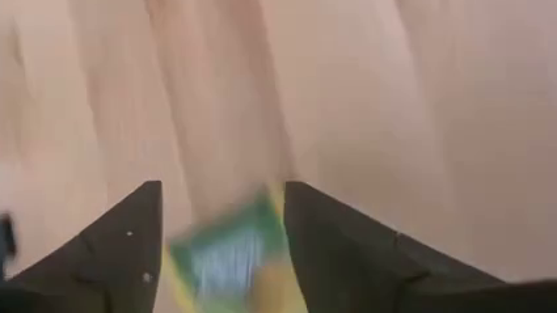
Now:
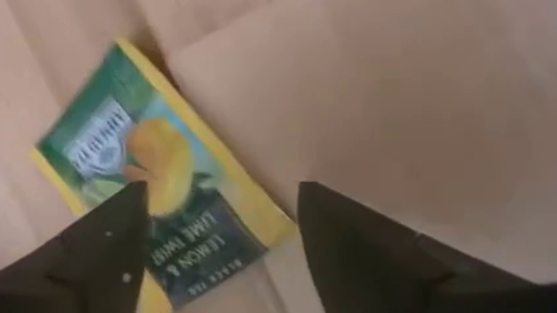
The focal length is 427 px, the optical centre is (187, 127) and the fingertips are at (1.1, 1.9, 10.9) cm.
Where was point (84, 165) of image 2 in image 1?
[207, 284]
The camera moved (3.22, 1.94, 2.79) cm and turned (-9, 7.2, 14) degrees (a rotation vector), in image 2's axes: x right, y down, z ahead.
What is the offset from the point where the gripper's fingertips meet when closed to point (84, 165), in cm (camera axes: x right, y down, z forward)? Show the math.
Same point in image 1: (207, 284)
Lens distortion: small
With the camera's turn undone = (207, 284) rotated by (9, -7.2, -14) degrees = (182, 209)
Disparity in x = 182 - 84 = 98 px
Pixels from centre = 182 - 187 = -5 px
Depth = (focal length · move right - pixels from centre · move ahead) / disparity = (427 · 3.22 - (-5) · 2.79) / 98 = (1374.94 - (-13.95)) / 98 = 1388.89 / 98 = 14.2 cm
Right of the camera = (x - centre x) · depth / focal length = (84 - 187) · 14.2 / 427 = -3.4 cm
Down from the camera = (y - centre y) · depth / focal length = (165 - 127) · 14.2 / 427 = 1.3 cm
From the fingertips = (right, down, depth) - fingertips = (-3.4, 1.3, 14.2) - (1.1, 1.9, 10.9) = (-4.5, -0.6, 3.3) cm
If I closed now, would that point be between the fingertips? no
